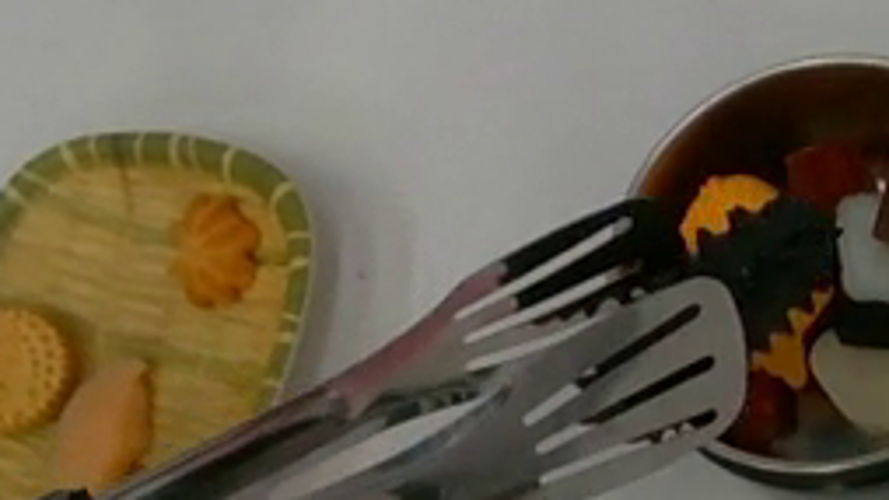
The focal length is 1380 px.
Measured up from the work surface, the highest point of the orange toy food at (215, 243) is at 0.030 metres.
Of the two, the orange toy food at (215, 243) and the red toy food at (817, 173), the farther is the orange toy food.
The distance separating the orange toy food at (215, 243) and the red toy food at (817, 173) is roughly 0.222 metres.
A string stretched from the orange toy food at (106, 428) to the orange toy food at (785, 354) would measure 0.257 metres.
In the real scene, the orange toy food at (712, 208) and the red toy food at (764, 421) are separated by 0.063 metres, point to point.
